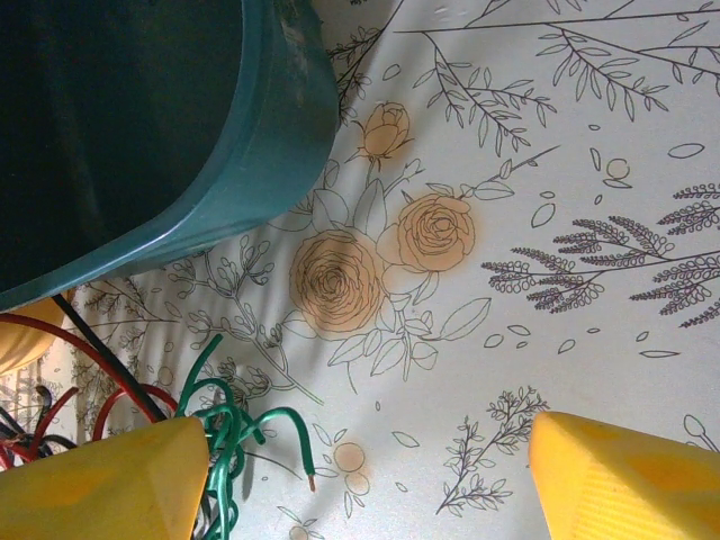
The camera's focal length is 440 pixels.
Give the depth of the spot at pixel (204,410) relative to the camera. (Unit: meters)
0.179
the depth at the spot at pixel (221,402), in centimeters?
18.5
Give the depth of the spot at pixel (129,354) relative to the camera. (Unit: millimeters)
207
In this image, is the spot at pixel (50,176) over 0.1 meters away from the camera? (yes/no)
yes
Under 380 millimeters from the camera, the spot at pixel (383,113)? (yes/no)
yes
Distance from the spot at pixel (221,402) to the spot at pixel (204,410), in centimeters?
0.8
